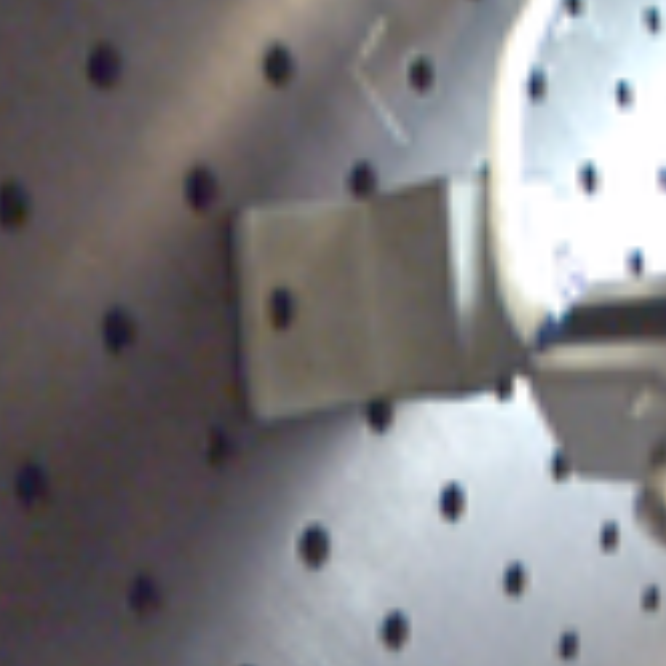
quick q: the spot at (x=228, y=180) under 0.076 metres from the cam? nope
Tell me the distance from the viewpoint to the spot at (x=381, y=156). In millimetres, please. About 172 millimetres from the camera.
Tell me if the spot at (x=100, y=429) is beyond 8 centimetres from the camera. yep
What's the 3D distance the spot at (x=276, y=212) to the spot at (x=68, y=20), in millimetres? approx 46 millimetres
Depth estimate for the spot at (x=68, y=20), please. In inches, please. I'd estimate 5.4 inches.
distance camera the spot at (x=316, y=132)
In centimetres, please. Close to 16.4 centimetres.
